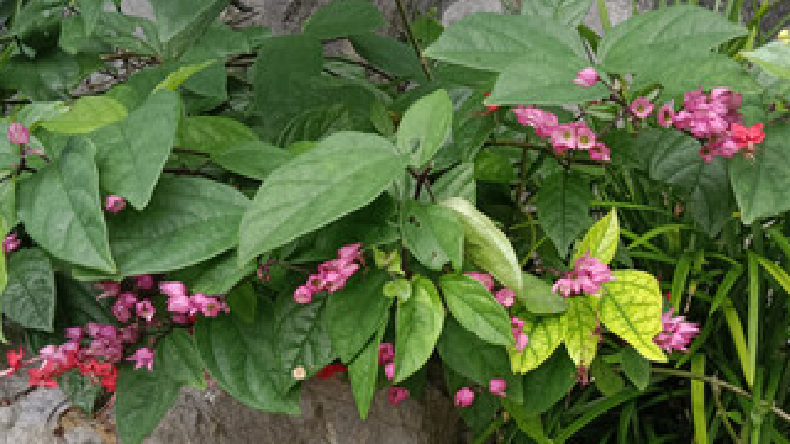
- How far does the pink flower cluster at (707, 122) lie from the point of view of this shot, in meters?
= 0.894
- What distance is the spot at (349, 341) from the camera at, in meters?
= 0.910
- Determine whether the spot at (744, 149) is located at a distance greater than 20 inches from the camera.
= Yes
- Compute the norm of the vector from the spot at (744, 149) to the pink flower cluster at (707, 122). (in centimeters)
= 2.6
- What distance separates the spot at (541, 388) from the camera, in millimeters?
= 999
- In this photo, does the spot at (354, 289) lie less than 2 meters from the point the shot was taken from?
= Yes
